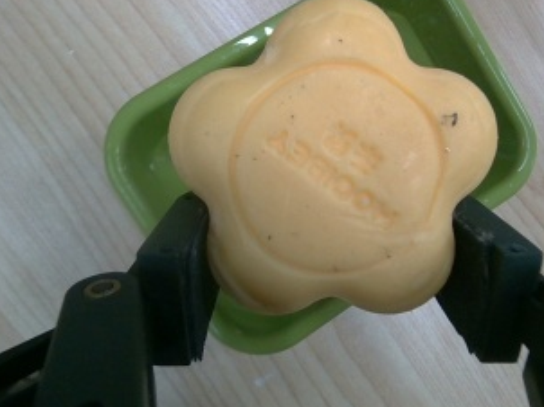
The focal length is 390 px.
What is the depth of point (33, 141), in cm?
14.5
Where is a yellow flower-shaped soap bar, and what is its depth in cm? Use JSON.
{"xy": [334, 137], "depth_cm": 6.9}
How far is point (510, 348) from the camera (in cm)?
7.5
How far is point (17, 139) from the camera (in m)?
0.14
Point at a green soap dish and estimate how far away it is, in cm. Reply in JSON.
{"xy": [426, 9], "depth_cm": 12.0}
